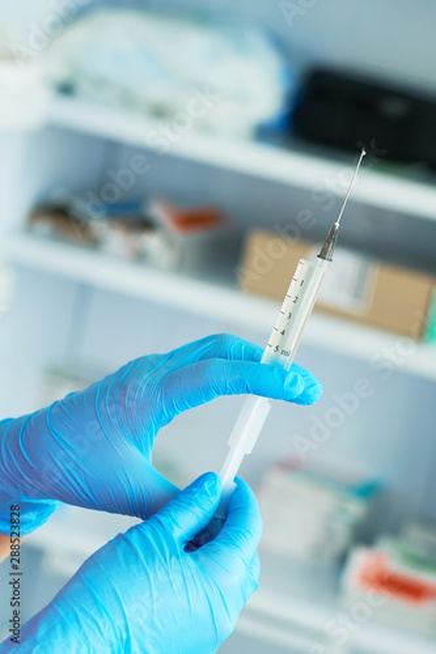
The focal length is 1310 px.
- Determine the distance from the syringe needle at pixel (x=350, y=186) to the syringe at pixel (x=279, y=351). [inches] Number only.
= 3.6
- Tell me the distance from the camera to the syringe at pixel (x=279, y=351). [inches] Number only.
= 23.9
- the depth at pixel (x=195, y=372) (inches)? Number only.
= 23.5
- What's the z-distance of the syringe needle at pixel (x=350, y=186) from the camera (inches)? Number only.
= 21.9
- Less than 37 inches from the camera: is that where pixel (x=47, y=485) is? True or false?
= true
